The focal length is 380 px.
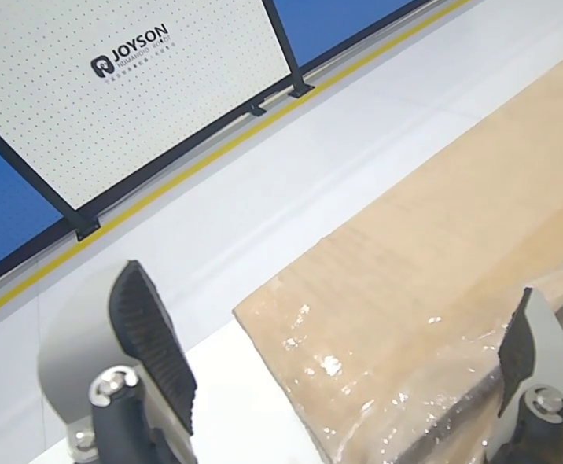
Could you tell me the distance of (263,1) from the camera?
7.150ft

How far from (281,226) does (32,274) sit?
4.797ft

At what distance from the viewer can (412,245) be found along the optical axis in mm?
172

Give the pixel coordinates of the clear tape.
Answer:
[369, 377]

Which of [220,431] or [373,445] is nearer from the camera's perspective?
[373,445]

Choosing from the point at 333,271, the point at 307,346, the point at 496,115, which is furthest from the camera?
the point at 496,115

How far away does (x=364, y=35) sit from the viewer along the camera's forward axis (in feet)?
8.227

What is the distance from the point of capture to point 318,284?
0.179 metres

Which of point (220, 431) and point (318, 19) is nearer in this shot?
point (220, 431)

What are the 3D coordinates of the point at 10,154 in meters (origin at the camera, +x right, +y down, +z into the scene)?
(-1.269, -0.359, 1.927)

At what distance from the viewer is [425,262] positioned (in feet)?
0.530

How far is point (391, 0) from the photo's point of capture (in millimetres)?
2476

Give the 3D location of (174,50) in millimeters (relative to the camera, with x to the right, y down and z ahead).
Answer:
(-544, -921, 2079)

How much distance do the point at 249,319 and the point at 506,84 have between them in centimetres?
192.7

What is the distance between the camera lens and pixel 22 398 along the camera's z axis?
1.464 meters

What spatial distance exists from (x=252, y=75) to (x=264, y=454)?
2.306 metres

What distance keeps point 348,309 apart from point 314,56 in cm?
255.3

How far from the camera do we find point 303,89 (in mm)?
2466
